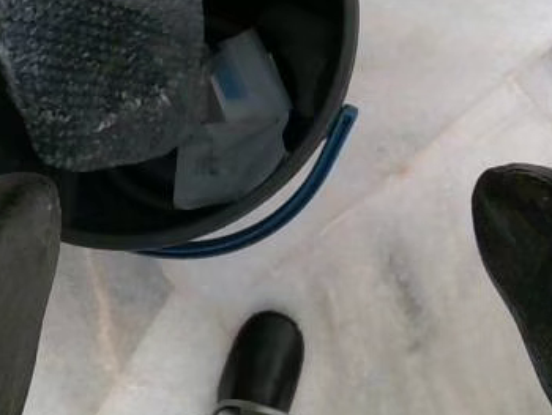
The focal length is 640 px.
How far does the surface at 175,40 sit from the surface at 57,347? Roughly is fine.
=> About 34 cm.
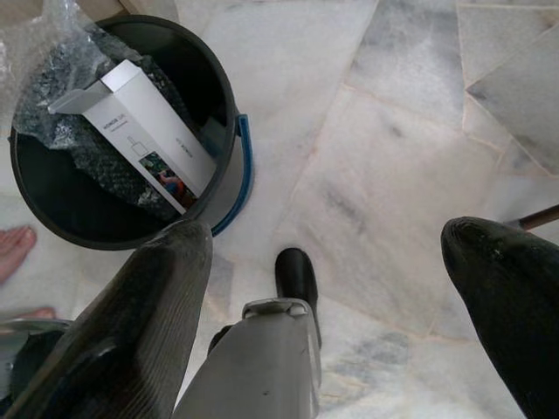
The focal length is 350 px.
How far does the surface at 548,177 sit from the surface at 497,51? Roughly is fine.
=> About 25 cm.
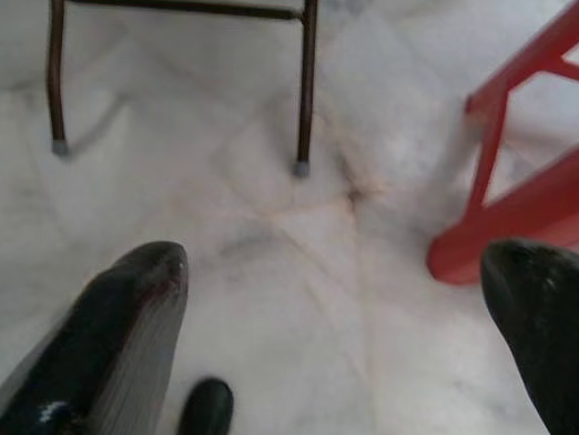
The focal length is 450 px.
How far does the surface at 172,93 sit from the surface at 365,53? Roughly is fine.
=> About 36 cm.
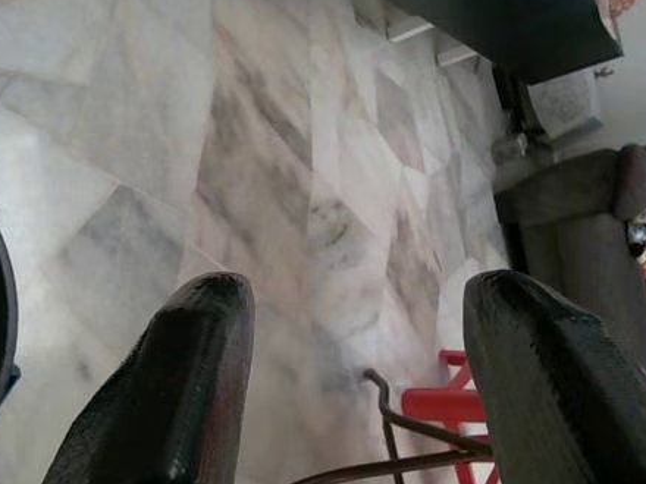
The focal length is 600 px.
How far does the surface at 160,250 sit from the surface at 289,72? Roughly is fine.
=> About 55 cm.
